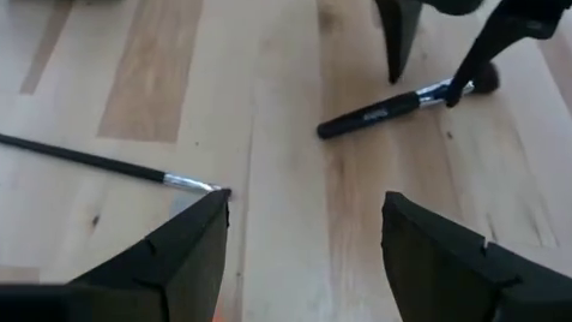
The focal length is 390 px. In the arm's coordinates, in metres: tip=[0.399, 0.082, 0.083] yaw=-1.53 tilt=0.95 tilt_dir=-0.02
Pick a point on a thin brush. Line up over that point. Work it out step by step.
Thin brush: pixel (101, 164)
Spot straight below the gripper: (269, 288)
Gap right in the picture ≈ -0.093 m
Gap up in the picture ≈ 0.062 m
Picture right, in the arm's axes = (cos(yaw), sin(yaw)) = (cos(-1.53), sin(-1.53)) = (0.041, -0.999)
Picture up, in the arm's axes = (-sin(yaw), cos(yaw)) = (0.999, 0.041)
Move = gap right * picture right + gap up * picture up = -0.093 * (0.041, -0.999) + 0.062 * (0.999, 0.041) = (0.058, 0.095) m
Target = tip + move = (0.399, 0.082) + (0.058, 0.095) = (0.457, 0.177) m
Distance to move = sqrt(0.058^2 + 0.095^2) = 0.111 m
Lined up to begin with (within 0.02 m)? 0.111 >= 0.02, so no
